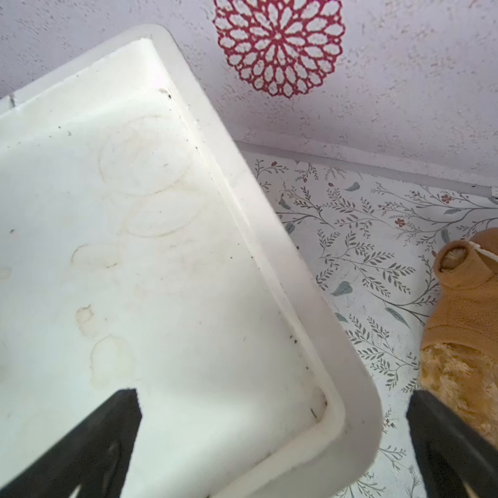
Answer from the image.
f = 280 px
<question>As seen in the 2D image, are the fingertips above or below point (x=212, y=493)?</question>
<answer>In the 2D image, the fingertips are above point (x=212, y=493).</answer>
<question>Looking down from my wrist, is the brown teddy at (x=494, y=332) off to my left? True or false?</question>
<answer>False</answer>
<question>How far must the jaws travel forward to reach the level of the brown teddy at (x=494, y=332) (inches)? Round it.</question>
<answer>7 in in the pointing direction.</answer>
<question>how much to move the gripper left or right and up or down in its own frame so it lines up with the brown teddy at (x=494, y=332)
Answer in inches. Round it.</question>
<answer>The gripper should go 9 in right and 5 in down.</answer>
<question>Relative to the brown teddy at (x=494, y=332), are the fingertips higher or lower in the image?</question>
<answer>In the image, the fingertips appear lower than the brown teddy at (x=494, y=332).</answer>
